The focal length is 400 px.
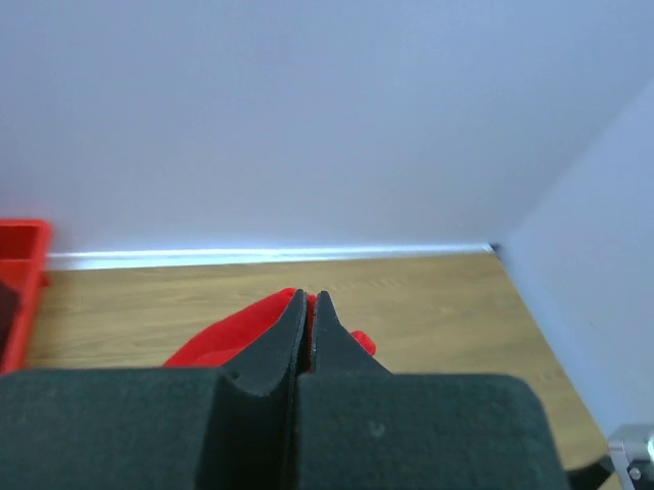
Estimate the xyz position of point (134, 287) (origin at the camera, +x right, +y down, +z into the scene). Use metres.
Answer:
(-0.316, 0.061, 0.644)

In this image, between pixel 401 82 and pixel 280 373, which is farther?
pixel 401 82

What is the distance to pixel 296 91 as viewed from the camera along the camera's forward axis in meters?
0.525

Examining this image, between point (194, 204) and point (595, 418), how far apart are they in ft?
2.656

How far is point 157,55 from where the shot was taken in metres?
0.450

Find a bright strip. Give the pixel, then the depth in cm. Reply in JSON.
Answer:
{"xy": [266, 254], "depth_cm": 75.2}

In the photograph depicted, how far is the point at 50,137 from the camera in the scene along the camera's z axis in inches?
19.54

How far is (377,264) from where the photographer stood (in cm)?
81.0

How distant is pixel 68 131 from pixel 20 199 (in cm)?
14.8

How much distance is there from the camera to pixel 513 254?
0.928m

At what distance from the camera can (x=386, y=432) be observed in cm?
3.0

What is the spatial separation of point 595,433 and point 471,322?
0.273 m

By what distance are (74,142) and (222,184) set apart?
19.9 centimetres

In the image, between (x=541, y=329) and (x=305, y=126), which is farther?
(x=541, y=329)

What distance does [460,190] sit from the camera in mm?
762

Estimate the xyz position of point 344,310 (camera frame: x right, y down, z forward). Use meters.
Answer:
(0.027, 0.109, 0.718)

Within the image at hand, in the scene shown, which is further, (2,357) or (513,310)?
(513,310)

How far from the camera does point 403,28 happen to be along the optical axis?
1.614 feet
